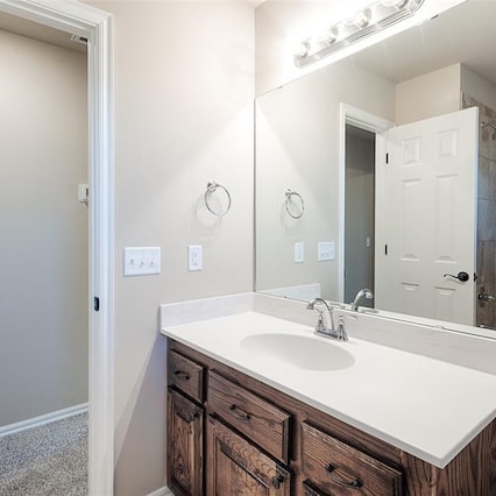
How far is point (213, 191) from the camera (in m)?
1.81
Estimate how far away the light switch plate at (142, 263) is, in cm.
157.8
